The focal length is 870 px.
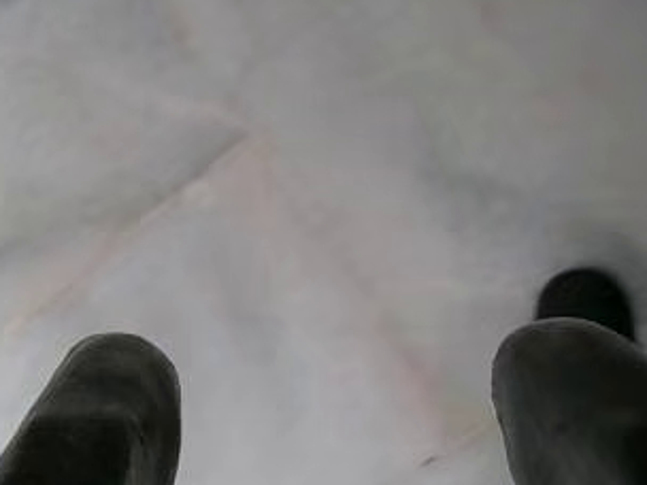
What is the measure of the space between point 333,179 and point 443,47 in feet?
0.400

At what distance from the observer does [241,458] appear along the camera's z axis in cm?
65.3

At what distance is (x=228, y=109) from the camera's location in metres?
0.654

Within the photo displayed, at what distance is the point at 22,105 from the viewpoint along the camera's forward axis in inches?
26.21

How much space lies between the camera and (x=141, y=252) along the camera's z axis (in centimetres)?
65.9

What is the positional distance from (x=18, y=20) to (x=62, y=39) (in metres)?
0.039

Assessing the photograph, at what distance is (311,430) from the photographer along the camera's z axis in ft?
2.131

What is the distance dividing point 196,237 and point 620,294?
1.032ft

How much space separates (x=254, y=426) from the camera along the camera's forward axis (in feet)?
2.140

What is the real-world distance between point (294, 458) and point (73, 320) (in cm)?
20.4

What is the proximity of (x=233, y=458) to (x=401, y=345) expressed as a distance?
6.16 inches

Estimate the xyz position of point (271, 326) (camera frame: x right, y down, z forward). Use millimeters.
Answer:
(-41, 65, 652)

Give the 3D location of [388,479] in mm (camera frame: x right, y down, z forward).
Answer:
(48, 180, 643)

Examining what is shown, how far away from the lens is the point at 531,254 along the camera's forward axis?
63.7 cm

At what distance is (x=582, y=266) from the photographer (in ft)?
2.080

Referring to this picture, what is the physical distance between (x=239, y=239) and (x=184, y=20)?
16.7 cm

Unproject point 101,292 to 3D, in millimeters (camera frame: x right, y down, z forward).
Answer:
(-174, 39, 661)

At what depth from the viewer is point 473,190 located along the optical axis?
2.098ft
